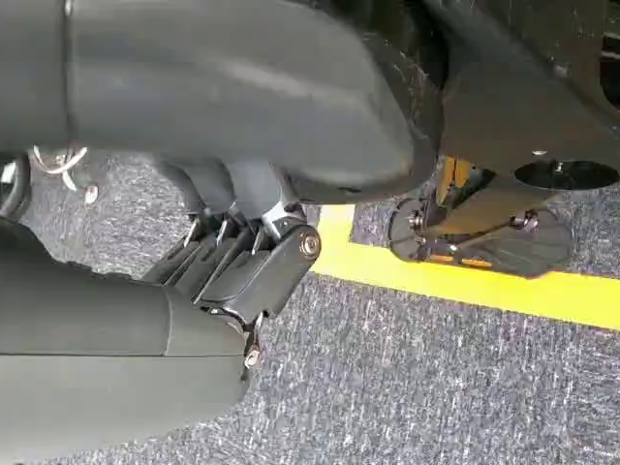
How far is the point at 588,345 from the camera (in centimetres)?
41.3

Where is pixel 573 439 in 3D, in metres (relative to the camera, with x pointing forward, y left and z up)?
(0.408, -0.253, -0.199)

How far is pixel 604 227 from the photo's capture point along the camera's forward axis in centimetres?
42.4

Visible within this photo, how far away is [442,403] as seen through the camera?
46.4 centimetres

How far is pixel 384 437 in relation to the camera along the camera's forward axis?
1.587 feet

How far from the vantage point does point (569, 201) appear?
1.445 ft

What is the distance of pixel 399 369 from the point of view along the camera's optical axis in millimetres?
484

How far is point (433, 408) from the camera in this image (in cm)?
46.7

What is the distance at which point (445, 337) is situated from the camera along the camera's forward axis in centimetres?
46.9

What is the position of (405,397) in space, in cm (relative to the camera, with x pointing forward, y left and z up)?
(47.9, -10.8, -18.8)

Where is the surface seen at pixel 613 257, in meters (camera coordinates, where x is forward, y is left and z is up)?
(0.416, -0.295, -0.024)

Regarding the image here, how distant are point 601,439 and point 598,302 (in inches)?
4.99

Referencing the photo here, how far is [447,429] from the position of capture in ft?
1.501

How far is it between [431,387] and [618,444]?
168 mm

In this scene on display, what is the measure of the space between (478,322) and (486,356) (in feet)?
0.118
